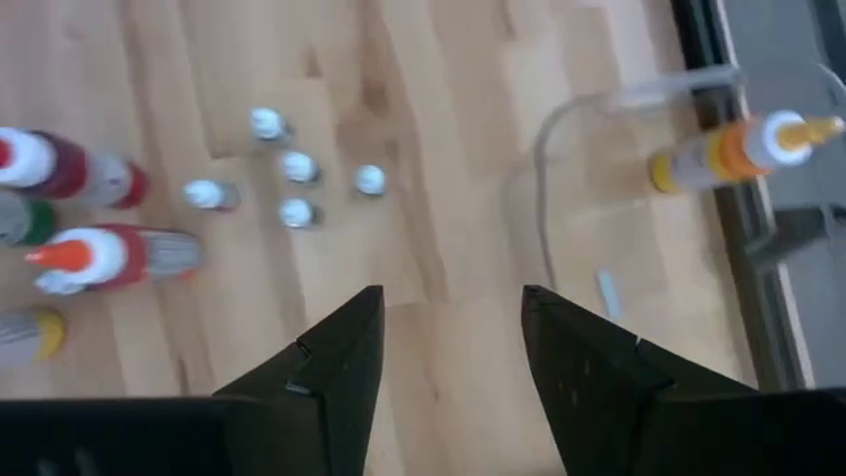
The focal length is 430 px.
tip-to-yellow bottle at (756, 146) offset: right by 17.0 centimeters, up by 2.1 centimeters, forward by 13.5 centimeters
